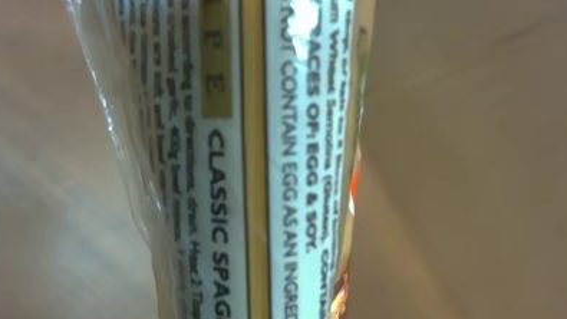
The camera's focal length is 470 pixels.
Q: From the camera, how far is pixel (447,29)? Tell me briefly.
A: I'd say 39.7 cm.
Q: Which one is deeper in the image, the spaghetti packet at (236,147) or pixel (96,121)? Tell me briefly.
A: Pixel (96,121) is deeper.
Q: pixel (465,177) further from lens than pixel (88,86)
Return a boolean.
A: true
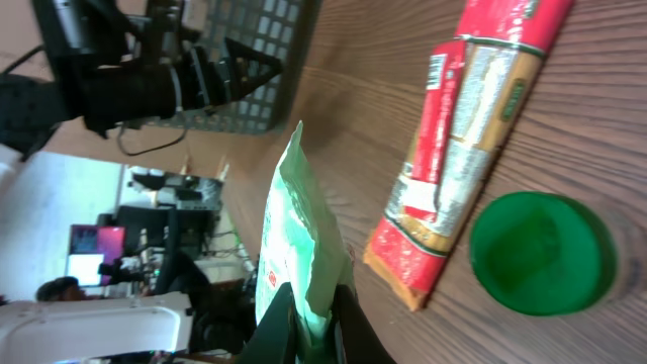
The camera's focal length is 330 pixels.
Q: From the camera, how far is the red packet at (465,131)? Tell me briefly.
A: I'd say 27.4 cm.
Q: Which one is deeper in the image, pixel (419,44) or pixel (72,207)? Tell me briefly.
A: Pixel (72,207) is deeper.
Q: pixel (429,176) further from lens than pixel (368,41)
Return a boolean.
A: false
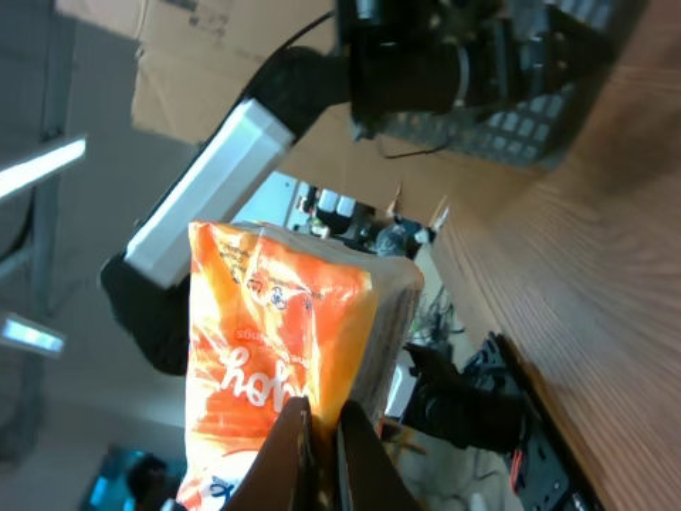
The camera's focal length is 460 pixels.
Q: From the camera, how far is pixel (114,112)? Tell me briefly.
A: I'd say 338.9 cm.
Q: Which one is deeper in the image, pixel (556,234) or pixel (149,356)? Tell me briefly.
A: Pixel (556,234) is deeper.
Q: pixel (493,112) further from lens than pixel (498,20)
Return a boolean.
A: true
